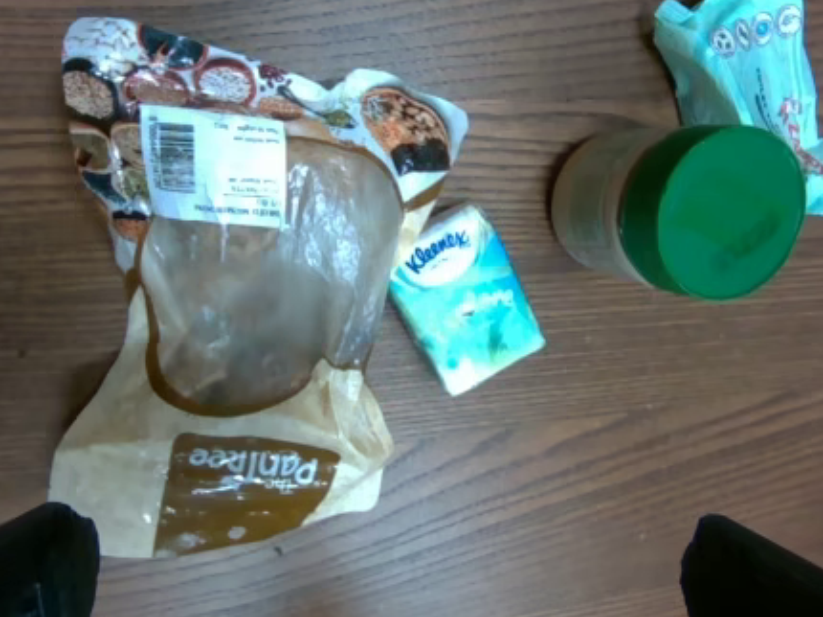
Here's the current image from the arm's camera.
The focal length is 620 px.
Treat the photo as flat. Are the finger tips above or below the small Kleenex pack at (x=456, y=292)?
Below.
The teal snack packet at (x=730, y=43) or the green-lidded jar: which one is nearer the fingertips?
The green-lidded jar.
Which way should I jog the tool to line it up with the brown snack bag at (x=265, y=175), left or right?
Left.
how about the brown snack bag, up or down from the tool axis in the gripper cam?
Up.
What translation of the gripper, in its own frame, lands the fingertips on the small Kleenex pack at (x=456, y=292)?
Right: 0.031 metres, down: 0.037 metres and forward: 0.182 metres.
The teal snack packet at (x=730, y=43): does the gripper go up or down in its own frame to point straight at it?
Up.
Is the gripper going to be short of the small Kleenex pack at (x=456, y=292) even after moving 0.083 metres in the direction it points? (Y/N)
Y.
